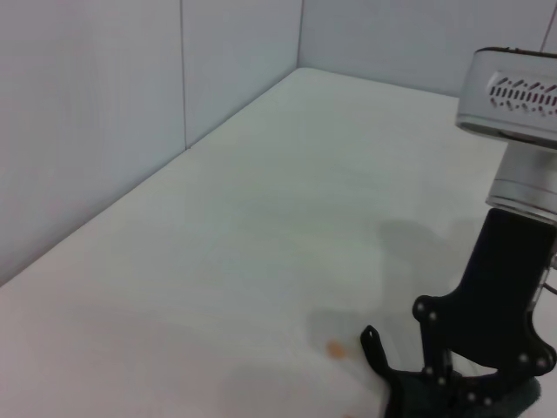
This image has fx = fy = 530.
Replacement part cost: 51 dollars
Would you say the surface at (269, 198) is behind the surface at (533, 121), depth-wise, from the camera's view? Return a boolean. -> True
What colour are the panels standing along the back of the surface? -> Light grey or white
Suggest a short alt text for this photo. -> Robot gripper over a pale tabletop
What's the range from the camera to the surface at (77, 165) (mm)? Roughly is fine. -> About 520 millimetres.
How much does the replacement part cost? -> The replacement part costs 51 dollars.
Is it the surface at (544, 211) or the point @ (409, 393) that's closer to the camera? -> The surface at (544, 211).
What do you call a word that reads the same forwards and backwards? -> A word that reads the same in both directions is called a palindrome.
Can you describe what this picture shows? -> A black and silver robot gripper reaches over a mostly bare pale surface with a small blurry orange spot on it, and there are plain light panels behind.
